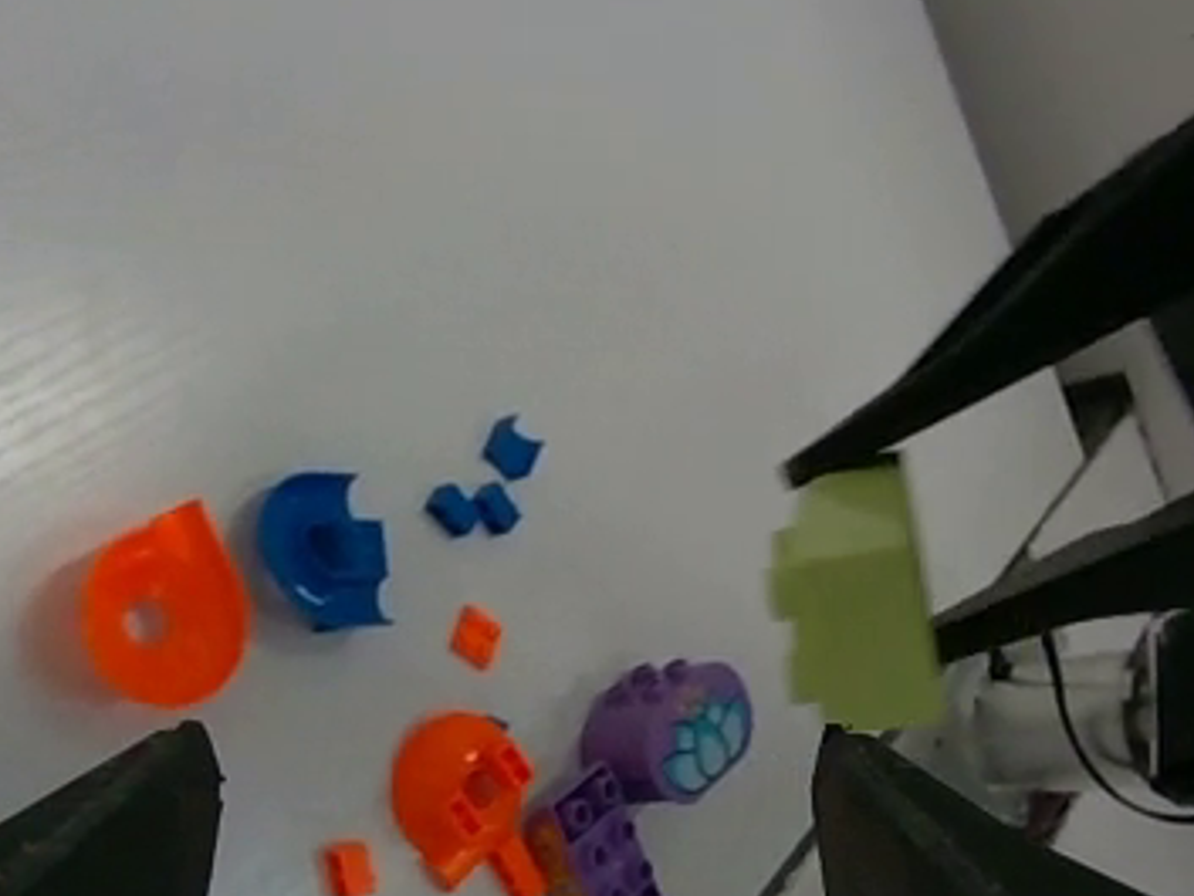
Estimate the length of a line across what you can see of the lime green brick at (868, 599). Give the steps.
Physical span ≈ 2.3 cm
Opposite edges: (779, 615), (922, 590)
Span in the image = √((922 − 779)² + (615 − 590)²) = 145 px
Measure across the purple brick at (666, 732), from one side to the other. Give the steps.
Physical span ≈ 4.6 cm
Opposite edges: (666, 667), (666, 799)
Span in the image = 799 − 667 = 132 px
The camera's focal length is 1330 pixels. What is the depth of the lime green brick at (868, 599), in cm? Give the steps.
Distance from the camera = focal length × physical span ÷ span in the image = 1330 × 2.3 ÷ 145 = 21.1 cm
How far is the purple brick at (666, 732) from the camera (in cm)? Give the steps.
Distance from the camera = focal length × physical span ÷ span in the image = 1330 × 4.6 ÷ 132 = 46.3 cm
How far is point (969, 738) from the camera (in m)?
0.64
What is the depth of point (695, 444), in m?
0.54
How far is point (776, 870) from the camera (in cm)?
53.5
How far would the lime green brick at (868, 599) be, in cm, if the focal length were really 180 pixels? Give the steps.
Distance from the camera = focal length × physical span ÷ span in the image = 180 × 2.3 ÷ 145 = 2.9 cm
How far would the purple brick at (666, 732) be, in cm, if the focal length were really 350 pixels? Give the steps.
Distance from the camera = focal length × physical span ÷ span in the image = 350 × 4.6 ÷ 132 = 12.2 cm
